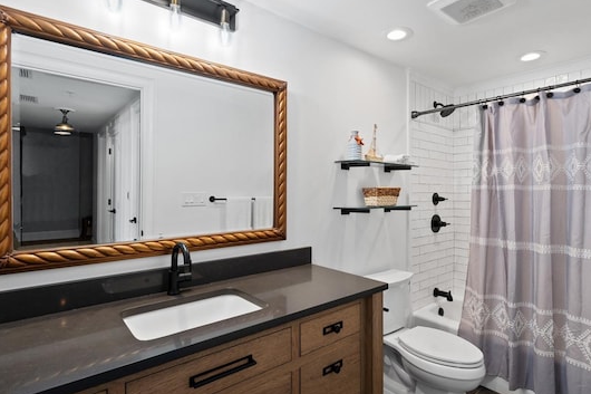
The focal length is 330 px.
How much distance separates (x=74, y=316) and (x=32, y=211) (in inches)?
16.2

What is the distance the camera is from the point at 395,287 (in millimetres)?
2236

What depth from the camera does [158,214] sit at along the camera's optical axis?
151 cm

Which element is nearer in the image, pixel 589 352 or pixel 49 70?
pixel 49 70

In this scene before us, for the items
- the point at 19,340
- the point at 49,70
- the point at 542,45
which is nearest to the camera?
the point at 19,340

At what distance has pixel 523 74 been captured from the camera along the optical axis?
101 inches

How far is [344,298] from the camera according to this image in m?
1.37

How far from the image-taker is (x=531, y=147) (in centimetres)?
217

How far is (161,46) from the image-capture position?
1.49 metres

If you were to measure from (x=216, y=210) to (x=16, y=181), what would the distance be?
74 cm

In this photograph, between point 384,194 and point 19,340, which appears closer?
point 19,340

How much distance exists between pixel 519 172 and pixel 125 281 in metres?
2.49

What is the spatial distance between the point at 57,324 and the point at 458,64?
2.86 metres

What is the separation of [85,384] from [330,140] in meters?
1.66

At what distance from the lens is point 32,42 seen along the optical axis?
1.23 m

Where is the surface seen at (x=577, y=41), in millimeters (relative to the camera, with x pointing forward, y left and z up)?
(1995, -1859, 1023)

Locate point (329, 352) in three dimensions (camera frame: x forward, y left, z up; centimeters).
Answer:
(136, -15, -64)

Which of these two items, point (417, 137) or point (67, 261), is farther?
point (417, 137)

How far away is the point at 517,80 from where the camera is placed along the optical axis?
2610 millimetres

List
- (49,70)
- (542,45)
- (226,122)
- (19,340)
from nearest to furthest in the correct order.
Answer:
(19,340) < (49,70) < (226,122) < (542,45)

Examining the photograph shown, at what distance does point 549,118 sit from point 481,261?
1104mm

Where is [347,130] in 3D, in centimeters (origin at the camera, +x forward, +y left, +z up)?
(217, -36, 45)

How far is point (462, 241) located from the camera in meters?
2.99
